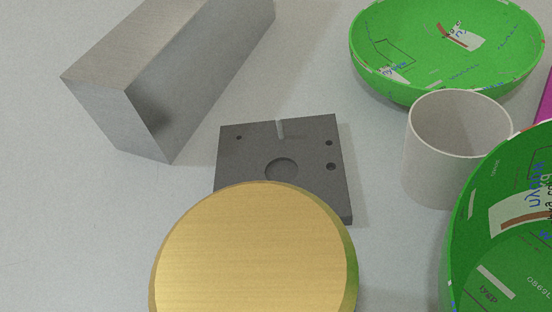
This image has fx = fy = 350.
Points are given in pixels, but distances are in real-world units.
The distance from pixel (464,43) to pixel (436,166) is 18.9 centimetres.
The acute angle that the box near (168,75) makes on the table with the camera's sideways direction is 67°.
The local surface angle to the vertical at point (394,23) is 38°.
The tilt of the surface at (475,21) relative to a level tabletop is 56°.
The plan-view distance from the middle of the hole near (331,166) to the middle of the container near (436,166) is 7.5 centimetres.
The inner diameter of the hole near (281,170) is 2.6 centimetres.
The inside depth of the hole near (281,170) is 0.4 centimetres.
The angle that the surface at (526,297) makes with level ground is 0°.
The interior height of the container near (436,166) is 5.6 centimetres.
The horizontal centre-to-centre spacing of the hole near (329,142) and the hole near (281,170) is 4.4 centimetres.
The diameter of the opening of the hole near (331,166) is 0.7 centimetres.
